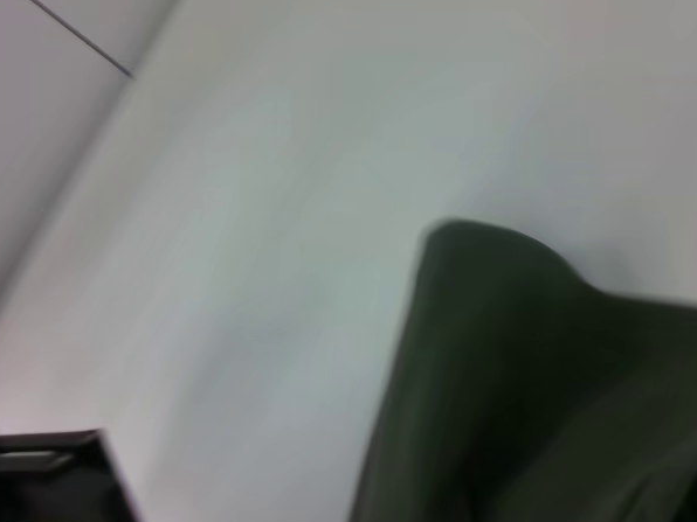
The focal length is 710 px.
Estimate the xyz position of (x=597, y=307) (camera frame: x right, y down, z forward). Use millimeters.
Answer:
(100, 19, 287)

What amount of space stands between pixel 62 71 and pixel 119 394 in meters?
0.326

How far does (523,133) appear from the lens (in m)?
0.352

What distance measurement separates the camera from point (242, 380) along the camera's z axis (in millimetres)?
407

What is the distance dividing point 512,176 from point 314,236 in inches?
5.01

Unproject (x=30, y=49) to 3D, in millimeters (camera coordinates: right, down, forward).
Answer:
(-275, -183, 623)

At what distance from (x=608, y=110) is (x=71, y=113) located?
505 millimetres

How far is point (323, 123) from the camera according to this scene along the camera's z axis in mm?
460

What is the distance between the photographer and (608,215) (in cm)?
30.4

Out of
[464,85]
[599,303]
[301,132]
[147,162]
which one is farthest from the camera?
[147,162]

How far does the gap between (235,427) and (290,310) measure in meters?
0.072

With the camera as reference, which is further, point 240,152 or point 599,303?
point 240,152

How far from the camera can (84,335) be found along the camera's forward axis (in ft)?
1.747

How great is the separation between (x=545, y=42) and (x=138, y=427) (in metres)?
0.329

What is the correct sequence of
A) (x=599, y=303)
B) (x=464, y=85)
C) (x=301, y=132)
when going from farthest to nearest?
1. (x=301, y=132)
2. (x=464, y=85)
3. (x=599, y=303)

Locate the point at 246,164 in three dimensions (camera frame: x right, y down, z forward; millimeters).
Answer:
(-71, -68, 495)

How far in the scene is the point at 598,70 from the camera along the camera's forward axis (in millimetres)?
340

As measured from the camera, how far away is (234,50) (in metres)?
0.571

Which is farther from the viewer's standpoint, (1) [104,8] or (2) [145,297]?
(1) [104,8]

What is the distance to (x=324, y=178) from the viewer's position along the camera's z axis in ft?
1.430

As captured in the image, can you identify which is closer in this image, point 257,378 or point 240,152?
point 257,378

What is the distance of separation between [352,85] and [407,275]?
0.155 metres

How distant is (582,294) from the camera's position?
0.292 meters
